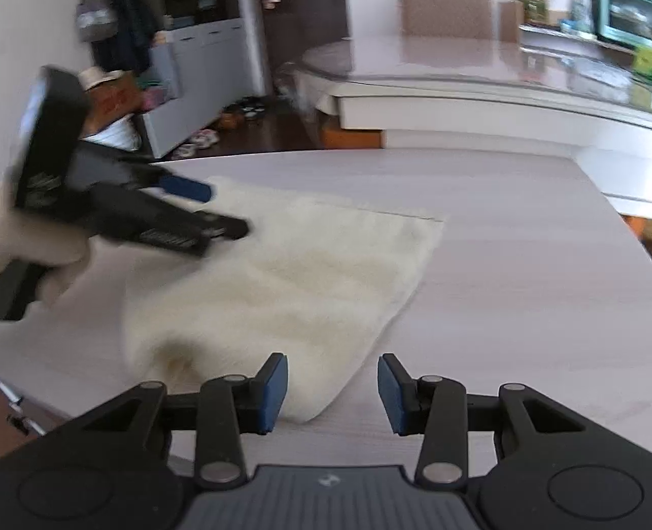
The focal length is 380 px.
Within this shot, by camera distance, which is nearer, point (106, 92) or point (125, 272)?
point (125, 272)

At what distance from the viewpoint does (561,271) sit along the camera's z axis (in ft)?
0.771

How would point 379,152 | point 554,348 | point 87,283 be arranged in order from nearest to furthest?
point 554,348 < point 87,283 < point 379,152

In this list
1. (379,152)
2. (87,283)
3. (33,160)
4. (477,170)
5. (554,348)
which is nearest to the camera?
(33,160)

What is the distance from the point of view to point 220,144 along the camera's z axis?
2523 millimetres

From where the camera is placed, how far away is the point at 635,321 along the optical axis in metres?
0.186

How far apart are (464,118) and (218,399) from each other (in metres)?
0.413

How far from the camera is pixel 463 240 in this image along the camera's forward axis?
0.910 feet

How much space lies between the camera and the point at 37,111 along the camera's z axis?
0.135 meters

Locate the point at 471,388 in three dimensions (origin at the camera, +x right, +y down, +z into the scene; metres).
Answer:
(0.075, 0.063, 0.175)

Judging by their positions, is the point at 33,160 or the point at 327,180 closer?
the point at 33,160

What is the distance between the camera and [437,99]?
384 mm

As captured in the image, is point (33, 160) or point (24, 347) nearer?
point (33, 160)

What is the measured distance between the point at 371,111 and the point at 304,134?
2189 mm

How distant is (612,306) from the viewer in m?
0.201

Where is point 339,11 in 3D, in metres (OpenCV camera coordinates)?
(0.111, -2.240, 2.787)

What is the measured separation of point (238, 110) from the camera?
9.273 ft

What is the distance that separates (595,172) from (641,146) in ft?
0.260

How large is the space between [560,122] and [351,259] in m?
0.319

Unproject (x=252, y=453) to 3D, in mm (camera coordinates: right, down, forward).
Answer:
(-35, 89, 160)

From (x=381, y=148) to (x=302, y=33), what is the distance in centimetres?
324.7

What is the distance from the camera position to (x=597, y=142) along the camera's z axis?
359 mm

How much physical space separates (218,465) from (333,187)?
33.7 centimetres
